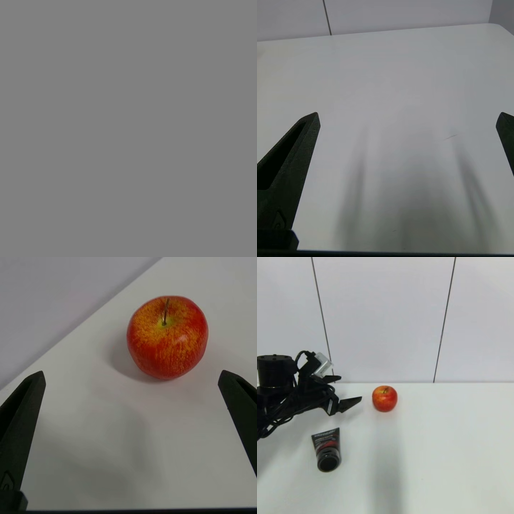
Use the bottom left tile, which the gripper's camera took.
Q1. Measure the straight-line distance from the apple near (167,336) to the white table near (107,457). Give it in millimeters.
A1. 125

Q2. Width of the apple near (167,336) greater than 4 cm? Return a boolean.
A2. True

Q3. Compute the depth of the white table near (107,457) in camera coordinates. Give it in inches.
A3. 8.7

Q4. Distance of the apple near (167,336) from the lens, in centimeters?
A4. 20.3

